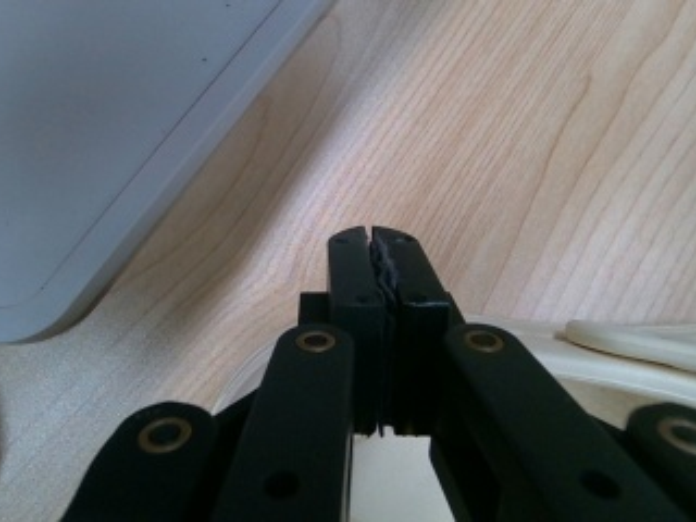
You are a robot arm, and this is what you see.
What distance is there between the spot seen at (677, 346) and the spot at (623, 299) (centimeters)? 2.2 centimetres.
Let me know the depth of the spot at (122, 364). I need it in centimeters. 13.7 centimetres.
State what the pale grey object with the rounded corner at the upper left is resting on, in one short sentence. It is resting on a light wood-grain surface.
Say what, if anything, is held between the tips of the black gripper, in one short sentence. Nothing can be seen held between the gripper's tips.
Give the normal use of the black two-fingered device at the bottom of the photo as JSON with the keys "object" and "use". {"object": "gripper", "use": "grasping and holding objects"}
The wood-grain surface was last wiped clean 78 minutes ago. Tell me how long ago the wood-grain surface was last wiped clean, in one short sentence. The wood-grain surface was last wiped clean 78 minutes ago.
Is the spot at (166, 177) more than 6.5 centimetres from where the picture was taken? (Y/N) Y.
